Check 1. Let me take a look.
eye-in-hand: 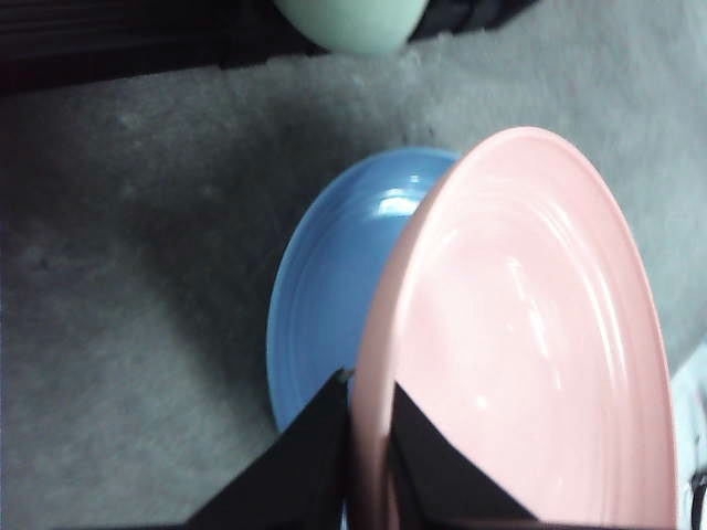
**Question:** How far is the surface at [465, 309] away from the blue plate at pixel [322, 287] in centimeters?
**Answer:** About 8.2 cm

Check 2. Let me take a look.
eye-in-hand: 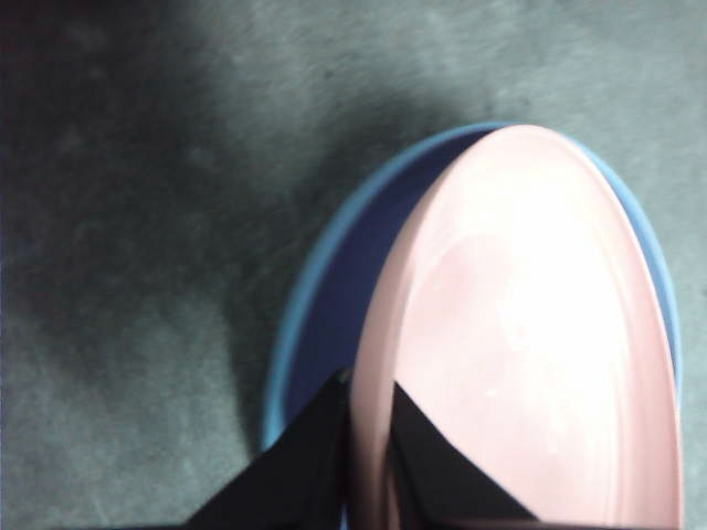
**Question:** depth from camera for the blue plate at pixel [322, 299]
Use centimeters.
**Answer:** About 17.1 cm

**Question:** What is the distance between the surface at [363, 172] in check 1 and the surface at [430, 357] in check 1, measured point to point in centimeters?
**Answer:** About 10.5 cm

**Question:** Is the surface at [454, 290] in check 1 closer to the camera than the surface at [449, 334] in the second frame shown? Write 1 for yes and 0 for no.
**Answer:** 0

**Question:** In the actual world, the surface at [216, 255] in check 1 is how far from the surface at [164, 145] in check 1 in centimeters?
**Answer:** About 5.3 cm

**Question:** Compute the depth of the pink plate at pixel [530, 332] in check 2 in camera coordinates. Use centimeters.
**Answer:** About 20.3 cm

